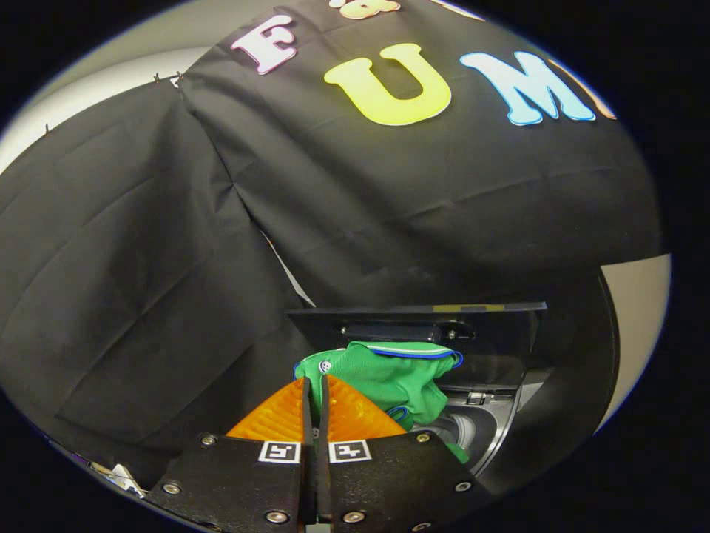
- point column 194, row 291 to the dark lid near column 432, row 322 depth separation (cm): 35.1
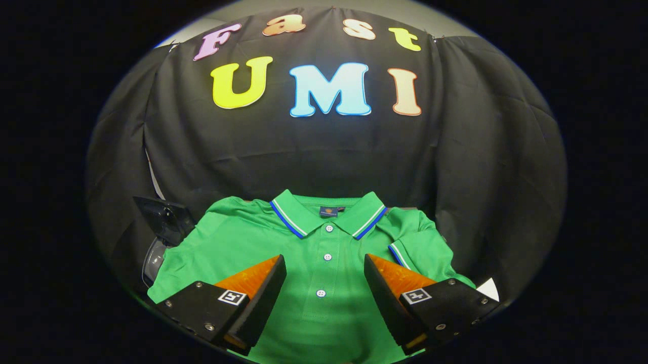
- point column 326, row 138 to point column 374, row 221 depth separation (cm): 51.9
